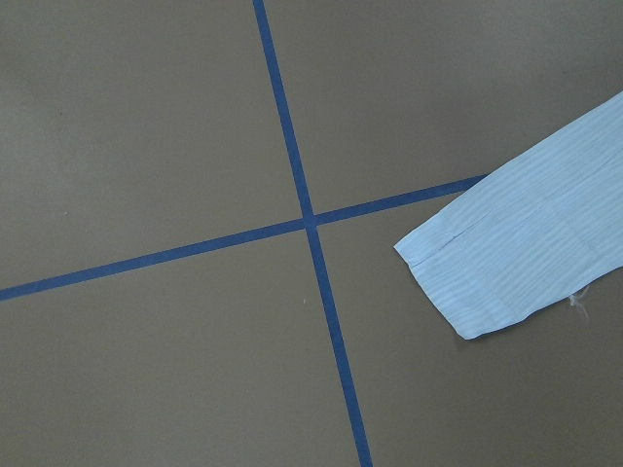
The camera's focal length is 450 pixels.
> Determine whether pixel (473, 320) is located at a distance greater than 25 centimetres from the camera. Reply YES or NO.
YES.
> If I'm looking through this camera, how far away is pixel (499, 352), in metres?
~0.378 metres.
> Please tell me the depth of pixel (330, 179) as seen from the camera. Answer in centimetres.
~40.8 centimetres.
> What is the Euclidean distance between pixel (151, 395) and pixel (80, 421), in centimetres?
~6.6 centimetres.
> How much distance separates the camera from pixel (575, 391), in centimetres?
~37.0 centimetres.
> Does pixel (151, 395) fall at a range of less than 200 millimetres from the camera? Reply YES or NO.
NO.
